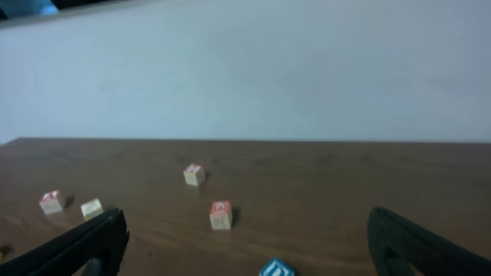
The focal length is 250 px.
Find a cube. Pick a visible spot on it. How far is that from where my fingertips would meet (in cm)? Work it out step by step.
Where the fingertips would meet: at (242, 228), depth ≈ 9.5 cm
Cube: at (50, 201), depth ≈ 46.4 cm
Ahead = object depth - fingertip depth = 46.4 - 9.5 = 36.9 cm
Right of the fingertips ≈ -36.2 cm
Down from the fingertips ≈ 8.7 cm
Total distance = sqrt(ahead^2 + right^2 + down^2) = sqrt(36.9^2 + (-36.2)^2 + 8.7^2) = 52.4 cm
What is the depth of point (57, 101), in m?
0.835
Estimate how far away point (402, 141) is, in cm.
55.7
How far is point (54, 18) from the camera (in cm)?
71.2
